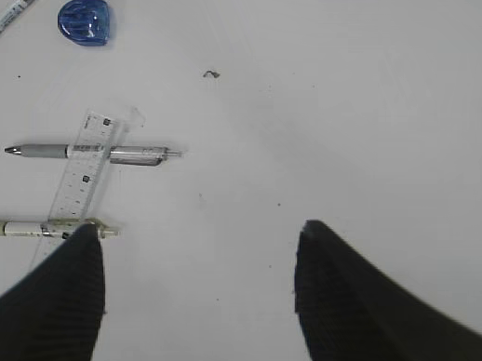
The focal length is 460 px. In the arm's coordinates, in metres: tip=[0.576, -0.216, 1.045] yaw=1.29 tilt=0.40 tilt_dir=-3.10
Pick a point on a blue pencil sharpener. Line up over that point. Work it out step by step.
Blue pencil sharpener: pixel (84, 18)
Spot straight below the gripper: (231, 153)
Offset right in the image ≈ -0.120 m
Offset up in the image ≈ 0.112 m
Image right, in the arm's axes = (cos(yaw), sin(yaw)) = (cos(1.29), sin(1.29)) = (0.277, 0.961)
Image up, in the arm's axes = (-sin(yaw), cos(yaw)) = (-0.961, 0.277)
Move = offset right × image right + offset up × image up = -0.120 × (0.277, 0.961) + 0.112 × (-0.961, 0.277) = (-0.141, -0.084) m
Target = tip + move = (0.576, -0.216) + (-0.141, -0.084) = (0.435, -0.300) m
Distance to move = √((-0.141)² + (-0.084)²) = 0.164 m
Already lined up (within 0.02 m)? 0.164 ≥ 0.02, so no
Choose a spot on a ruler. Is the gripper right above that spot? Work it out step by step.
Ruler: pixel (86, 162)
Spot straight below the gripper: (231, 153)
Offset right in the image ≈ -0.121 m
Offset up in the image ≈ -0.007 m
Image right, in the arm's axes = (cos(yaw), sin(yaw)) = (cos(1.29), sin(1.29)) = (0.277, 0.961)
Image up, in the arm's axes = (-sin(yaw), cos(yaw)) = (-0.961, 0.277)
Move = offset right × image right + offset up × image up = -0.121 × (0.277, 0.961) + (-0.007) × (-0.961, 0.277) = (-0.027, -0.118) m
Target = tip + move = (0.576, -0.216) + (-0.027, -0.118) = (0.549, -0.334) m
Distance to move = √((-0.027)² + (-0.118)²) = 0.121 m
Lined up (within 0.02 m)? 0.121 ≥ 0.02, so no
